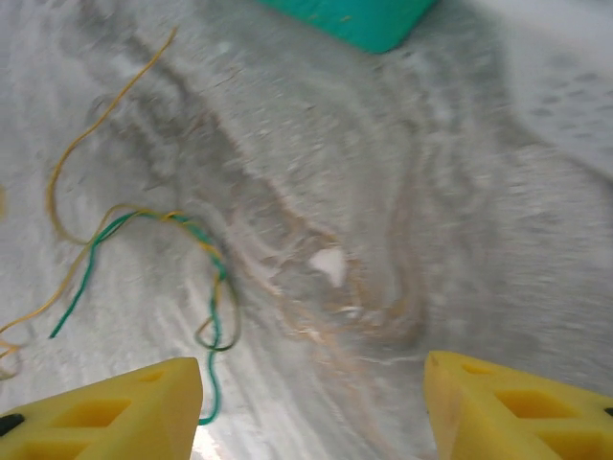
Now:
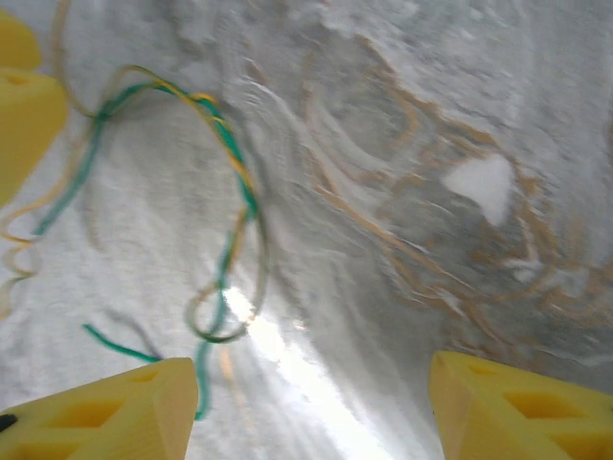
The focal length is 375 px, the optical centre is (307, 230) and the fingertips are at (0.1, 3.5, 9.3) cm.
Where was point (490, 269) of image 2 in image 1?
[335, 312]
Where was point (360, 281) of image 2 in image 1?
[261, 325]
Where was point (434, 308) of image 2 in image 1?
[303, 338]
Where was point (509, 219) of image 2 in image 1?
[344, 283]
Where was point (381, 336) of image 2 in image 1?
[273, 360]
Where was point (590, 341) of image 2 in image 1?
[387, 350]
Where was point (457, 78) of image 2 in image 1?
[316, 204]
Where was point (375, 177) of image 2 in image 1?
[272, 260]
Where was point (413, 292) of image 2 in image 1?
[292, 330]
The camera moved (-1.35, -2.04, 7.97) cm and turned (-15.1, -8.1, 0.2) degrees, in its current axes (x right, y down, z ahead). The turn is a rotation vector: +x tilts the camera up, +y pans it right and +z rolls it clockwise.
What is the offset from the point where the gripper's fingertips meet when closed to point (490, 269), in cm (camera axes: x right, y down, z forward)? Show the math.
Match in image 1: (335, 312)
Lens distortion: small
Corrected for the turn = (335, 312) rotated by (15.1, 8.1, -0.2) degrees = (388, 212)
Disparity in x = 388 − 490 = -102 px
Pixels from centre = 388 − 307 = 81 px
Depth = (focal length × move right − pixels from centre × move ahead) ÷ disparity = (375 × (-1.35) − 81 × 7.97) ÷ (-102) = (-506.25 − 645.57) ÷ (-102) = -1151.82 ÷ (-102) = 11.3 cm
Right of the camera = (x − centre x) × depth ÷ focal length = (490 − 307) × 11.3 ÷ 375 = 5.5 cm
Down from the camera = (y − centre y) × depth ÷ focal length = (269 − 230) × 11.3 ÷ 375 = 1.2 cm
From the fingertips = (right, down, depth) − fingertips = (5.5, 1.2, 11.3) − (0.1, 3.5, 9.3) = (5.4, -2.3, 2.0) cm
Would closing now pinch that exact spot? no
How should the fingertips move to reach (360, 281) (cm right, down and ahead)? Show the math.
Match in image 1: (261, 325)
Lens distortion: small
Corrected for the turn = (261, 325) rotated by (15.1, 8.1, -0.2) degrees = (315, 224)
Disparity in y = 224 − 281 = -57 px
Pixels from centre = 224 − 230 = -6 px
Depth = (focal length × move down − pixels from centre × move ahead) ÷ disparity = (375 × (-2.04) − (-6) × 7.97) ÷ (-57) = (-765 − (-47.82)) ÷ (-57) = -717.18 ÷ (-57) = 12.6 cm
Right of the camera = (x − centre x) × depth ÷ focal length = (360 − 307) × 12.6 ÷ 375 = 1.8 cm
Down from the camera = (y − centre y) × depth ÷ focal length = (281 − 230) × 12.6 ÷ 375 = 1.7 cm
From the fingertips = (right, down, depth) − fingertips = (1.8, 1.7, 12.6) − (0.1, 3.5, 9.3) = (1.7, -1.8, 3.3) cm
Would closing now pinch that exact spot? no
